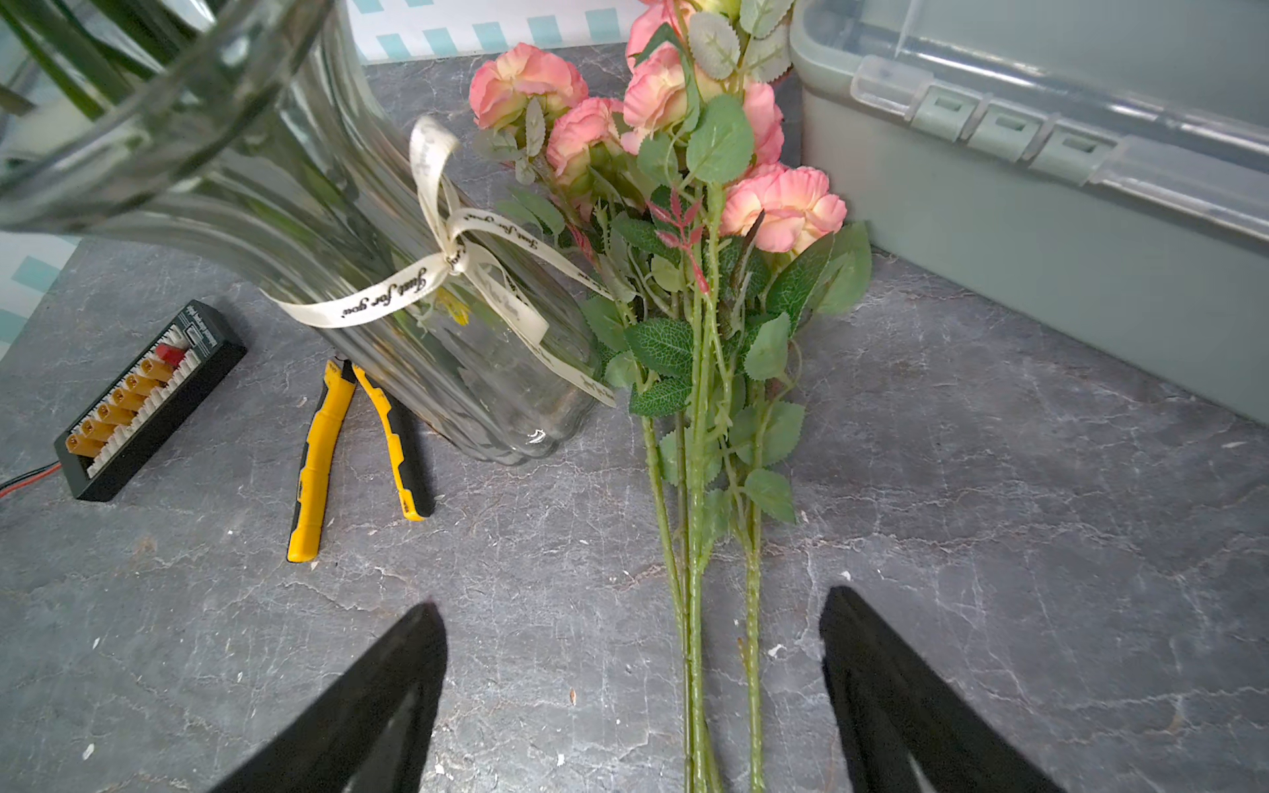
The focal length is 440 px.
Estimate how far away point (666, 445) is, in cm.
24.0
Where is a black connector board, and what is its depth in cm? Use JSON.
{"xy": [169, 378], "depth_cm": 34.7}
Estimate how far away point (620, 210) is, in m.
0.271
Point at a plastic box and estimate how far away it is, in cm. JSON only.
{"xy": [1041, 144], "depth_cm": 14.6}
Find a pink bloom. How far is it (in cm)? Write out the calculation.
Position in the image: (526, 73)
Endpoints: (476, 114), (569, 63)
Apparent span = sqrt((569 - 476)**2 + (114 - 63)**2) = 106 px
Physical span ~ 6.7 cm
Depth = focal length * physical span / apparent span = 440 * 6.7 / 106 = 27.8 cm
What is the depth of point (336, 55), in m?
0.101
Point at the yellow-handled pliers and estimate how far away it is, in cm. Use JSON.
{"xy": [341, 378], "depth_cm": 30.8}
